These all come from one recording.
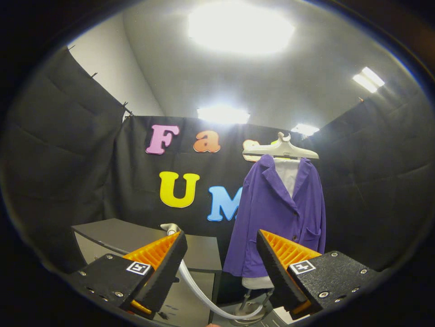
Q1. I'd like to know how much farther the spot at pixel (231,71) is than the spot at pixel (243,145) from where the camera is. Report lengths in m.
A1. The spot at pixel (231,71) is 0.585 metres farther back.

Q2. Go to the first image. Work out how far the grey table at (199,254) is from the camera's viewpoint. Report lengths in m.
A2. The camera is 0.410 metres from the grey table at (199,254).

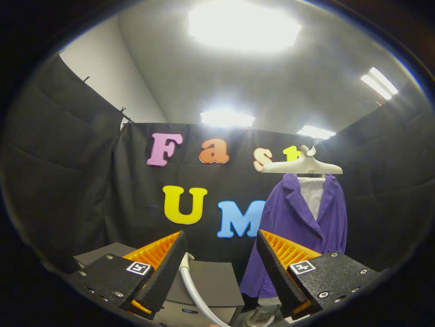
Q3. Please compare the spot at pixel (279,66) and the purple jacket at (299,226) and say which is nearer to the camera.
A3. I'd say the purple jacket at (299,226).

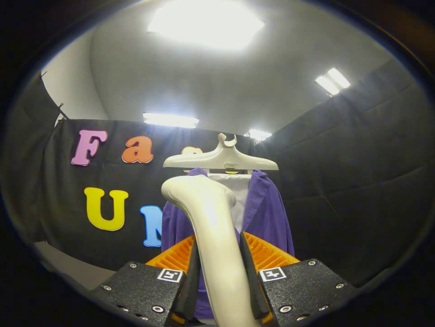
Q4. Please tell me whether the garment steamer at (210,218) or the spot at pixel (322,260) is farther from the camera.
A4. That would be the spot at pixel (322,260).

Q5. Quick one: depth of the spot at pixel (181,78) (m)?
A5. Somewhere near 1.788 metres.

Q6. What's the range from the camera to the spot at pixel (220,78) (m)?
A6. Depth: 1.878 metres.

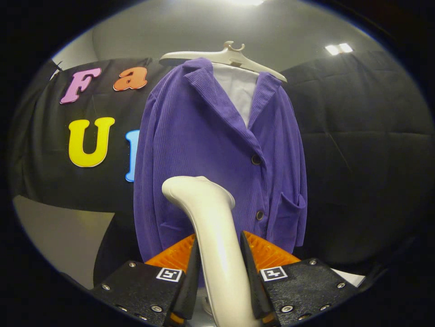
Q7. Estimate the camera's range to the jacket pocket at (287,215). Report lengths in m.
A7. That's 0.288 metres.

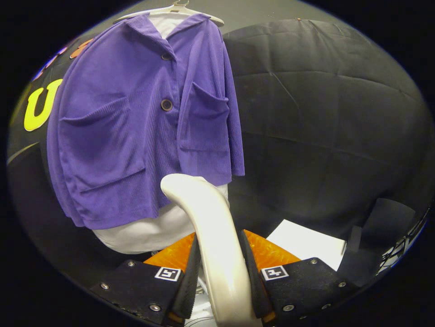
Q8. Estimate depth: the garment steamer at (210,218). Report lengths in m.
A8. About 0.123 metres from the camera.

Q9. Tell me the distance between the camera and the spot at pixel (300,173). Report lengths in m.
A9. I'd say 0.590 metres.

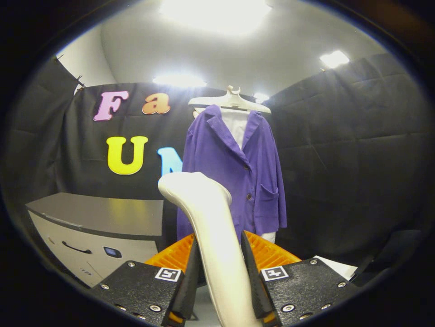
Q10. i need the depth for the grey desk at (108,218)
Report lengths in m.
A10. Roughly 0.308 metres.

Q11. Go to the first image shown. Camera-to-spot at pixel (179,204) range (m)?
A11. 1.036 metres from the camera.

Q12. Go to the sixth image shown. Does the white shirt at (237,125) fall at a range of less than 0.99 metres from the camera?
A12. yep

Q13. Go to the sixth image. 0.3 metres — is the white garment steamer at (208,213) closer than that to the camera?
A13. yep

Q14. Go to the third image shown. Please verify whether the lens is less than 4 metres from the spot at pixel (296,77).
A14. yep

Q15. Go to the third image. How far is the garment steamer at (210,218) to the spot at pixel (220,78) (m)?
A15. Best guess: 2.310 metres.

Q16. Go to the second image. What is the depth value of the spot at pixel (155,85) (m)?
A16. It's roughly 1.903 metres from the lens.

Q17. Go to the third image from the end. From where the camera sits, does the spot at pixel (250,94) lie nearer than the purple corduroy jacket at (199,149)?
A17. nope

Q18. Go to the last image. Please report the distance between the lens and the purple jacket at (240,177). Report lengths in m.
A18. I'd say 0.527 metres.

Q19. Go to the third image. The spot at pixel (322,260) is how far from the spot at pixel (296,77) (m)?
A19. It's about 2.591 metres.

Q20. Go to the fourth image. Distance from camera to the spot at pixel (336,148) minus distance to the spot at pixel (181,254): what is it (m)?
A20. That's about 0.443 metres.

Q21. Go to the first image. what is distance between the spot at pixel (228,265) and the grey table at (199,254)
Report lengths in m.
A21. Close to 0.197 metres.

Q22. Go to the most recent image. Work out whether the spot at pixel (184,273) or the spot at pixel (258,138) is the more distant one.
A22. The spot at pixel (258,138) is more distant.

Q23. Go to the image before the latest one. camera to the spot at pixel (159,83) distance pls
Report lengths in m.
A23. 0.204 metres from the camera.

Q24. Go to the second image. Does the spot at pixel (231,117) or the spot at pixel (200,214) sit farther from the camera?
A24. The spot at pixel (231,117) lies farther out.

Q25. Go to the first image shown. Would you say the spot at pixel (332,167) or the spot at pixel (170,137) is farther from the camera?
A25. The spot at pixel (170,137), I'd say.

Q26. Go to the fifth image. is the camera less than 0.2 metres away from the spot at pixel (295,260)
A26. yep

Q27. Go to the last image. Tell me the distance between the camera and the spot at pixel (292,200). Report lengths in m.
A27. Roughly 0.908 metres from the viewpoint.

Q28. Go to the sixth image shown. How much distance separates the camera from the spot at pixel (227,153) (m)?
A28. The depth is 0.538 metres.

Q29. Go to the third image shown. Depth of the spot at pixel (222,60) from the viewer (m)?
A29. 1.514 metres or so.

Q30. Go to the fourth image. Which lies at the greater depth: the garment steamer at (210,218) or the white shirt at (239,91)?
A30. My answer is the white shirt.

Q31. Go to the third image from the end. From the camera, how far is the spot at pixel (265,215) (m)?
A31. Around 0.269 metres.

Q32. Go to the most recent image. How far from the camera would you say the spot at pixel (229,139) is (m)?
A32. Somewhere near 0.528 metres.

